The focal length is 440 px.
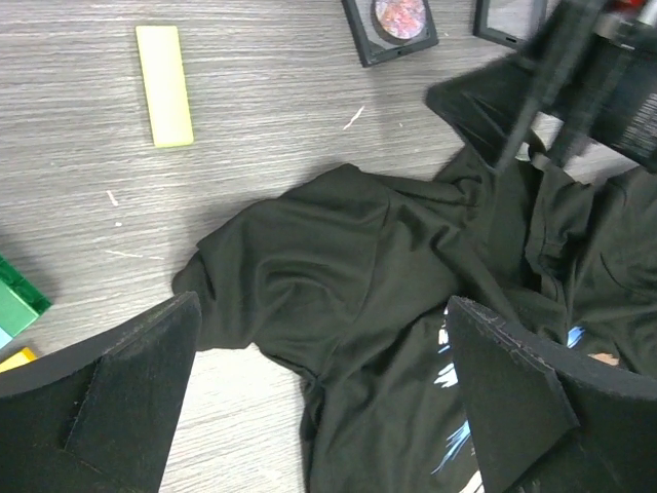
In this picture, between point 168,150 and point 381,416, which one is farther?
point 381,416

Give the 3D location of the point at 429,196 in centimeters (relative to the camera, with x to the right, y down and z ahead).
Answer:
(8.3, -4.1, 36.3)

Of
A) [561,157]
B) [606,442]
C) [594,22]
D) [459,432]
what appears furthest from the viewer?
[459,432]

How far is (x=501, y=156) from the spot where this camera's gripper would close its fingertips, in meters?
0.160

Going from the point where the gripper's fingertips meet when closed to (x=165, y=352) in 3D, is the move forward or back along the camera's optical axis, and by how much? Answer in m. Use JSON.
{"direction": "back", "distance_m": 0.030}

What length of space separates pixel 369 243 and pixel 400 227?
3.0 cm

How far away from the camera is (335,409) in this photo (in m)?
0.343

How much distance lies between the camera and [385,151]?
363mm

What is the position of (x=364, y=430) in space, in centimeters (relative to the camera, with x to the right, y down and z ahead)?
(3.0, 14.9, 35.7)

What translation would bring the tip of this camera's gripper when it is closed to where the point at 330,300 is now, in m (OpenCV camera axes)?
(0.004, 0.021, 0.178)

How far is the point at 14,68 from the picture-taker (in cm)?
27.0

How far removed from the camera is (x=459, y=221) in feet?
1.254

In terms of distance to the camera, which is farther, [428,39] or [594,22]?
[428,39]

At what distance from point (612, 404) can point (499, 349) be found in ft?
0.132

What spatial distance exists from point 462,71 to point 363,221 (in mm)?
168

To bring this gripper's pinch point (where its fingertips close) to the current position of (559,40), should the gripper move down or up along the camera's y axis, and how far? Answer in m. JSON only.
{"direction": "up", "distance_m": 0.110}

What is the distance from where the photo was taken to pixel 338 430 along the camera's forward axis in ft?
1.140

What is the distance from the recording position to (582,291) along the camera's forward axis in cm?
44.0

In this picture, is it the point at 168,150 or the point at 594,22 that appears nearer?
the point at 594,22

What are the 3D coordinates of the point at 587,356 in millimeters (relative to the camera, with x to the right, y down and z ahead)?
(54, 23, 92)

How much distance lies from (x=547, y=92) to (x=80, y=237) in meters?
0.288

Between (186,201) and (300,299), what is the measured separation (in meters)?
0.106

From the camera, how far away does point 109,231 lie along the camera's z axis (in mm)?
297

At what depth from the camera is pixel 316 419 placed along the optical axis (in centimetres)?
34.8

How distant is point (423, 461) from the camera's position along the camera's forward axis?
1.249 feet

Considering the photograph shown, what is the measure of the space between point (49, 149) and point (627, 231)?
0.517m

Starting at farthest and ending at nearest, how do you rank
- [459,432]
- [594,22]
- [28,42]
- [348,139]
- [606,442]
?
[459,432] → [348,139] → [28,42] → [594,22] → [606,442]
